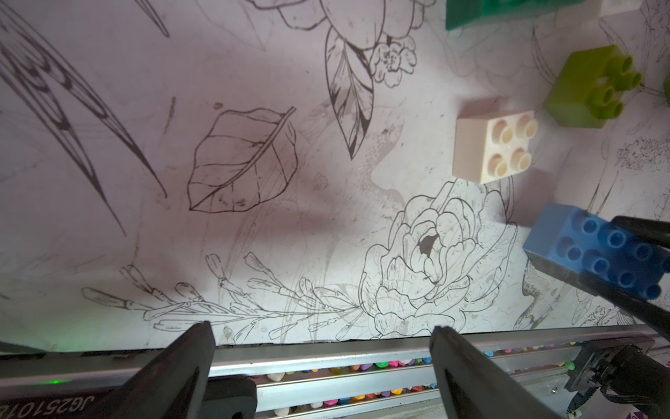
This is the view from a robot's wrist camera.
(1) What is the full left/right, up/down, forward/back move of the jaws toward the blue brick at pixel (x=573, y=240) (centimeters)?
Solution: I'd say 14.4 centimeters right, 1.0 centimeters up and 5.0 centimeters forward.
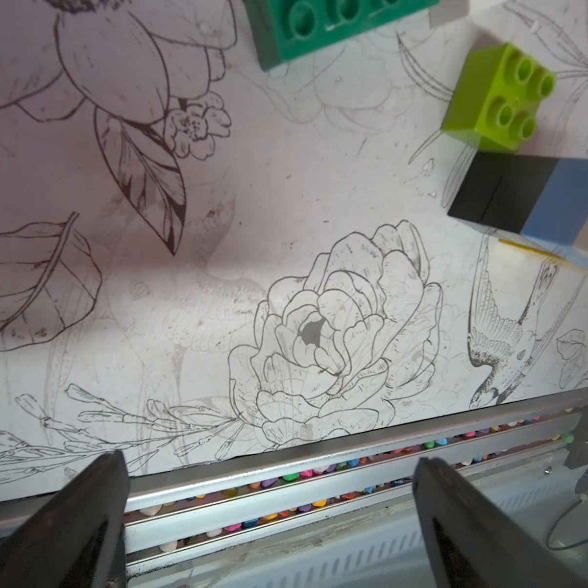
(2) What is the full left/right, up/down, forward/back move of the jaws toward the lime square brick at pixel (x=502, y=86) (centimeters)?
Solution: I'd say 9.5 centimeters right, 9.6 centimeters up and 9.5 centimeters forward.
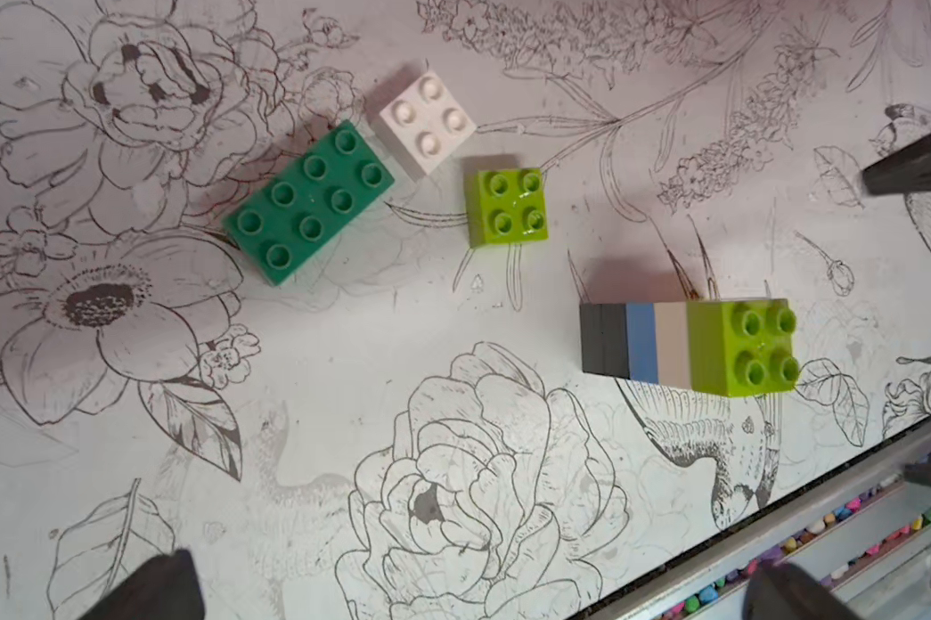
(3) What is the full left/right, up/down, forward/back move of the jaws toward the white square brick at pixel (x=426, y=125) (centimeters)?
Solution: I'd say 2.3 centimeters left, 1.9 centimeters up and 18.9 centimeters forward.
